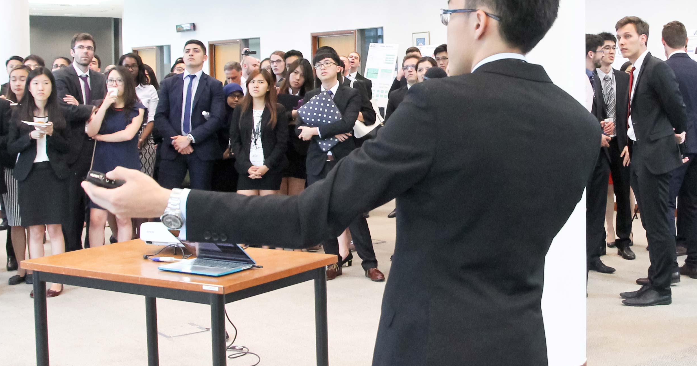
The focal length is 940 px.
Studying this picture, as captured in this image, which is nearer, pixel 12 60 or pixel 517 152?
pixel 517 152

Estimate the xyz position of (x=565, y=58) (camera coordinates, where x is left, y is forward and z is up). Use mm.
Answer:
(-926, 3921, 534)

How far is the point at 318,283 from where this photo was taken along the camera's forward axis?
3.54 metres

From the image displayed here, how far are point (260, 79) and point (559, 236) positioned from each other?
137 inches

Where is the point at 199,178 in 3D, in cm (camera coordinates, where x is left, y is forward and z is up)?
(112, 745, 3)

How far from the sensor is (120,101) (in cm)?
672

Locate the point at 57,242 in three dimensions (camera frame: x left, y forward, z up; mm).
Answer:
(1930, 6724, -406)

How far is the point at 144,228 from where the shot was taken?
10.2 ft

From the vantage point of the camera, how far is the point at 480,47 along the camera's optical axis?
1695mm

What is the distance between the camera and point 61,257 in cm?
372

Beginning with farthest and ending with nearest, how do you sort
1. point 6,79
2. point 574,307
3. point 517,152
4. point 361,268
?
point 6,79
point 361,268
point 574,307
point 517,152

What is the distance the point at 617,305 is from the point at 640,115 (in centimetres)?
120

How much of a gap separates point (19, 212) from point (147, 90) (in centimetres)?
238

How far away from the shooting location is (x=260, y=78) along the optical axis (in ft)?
22.9

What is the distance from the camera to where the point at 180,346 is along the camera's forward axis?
202 inches

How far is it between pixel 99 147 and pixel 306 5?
9.37 m

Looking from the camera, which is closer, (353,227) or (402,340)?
(402,340)

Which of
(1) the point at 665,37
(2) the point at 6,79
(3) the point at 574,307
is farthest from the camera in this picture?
(2) the point at 6,79

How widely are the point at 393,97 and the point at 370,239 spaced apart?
3.92 ft

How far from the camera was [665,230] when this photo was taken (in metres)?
5.56

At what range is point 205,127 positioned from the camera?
7319 millimetres

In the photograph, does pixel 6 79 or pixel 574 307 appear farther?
pixel 6 79

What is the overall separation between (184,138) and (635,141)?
3435 millimetres
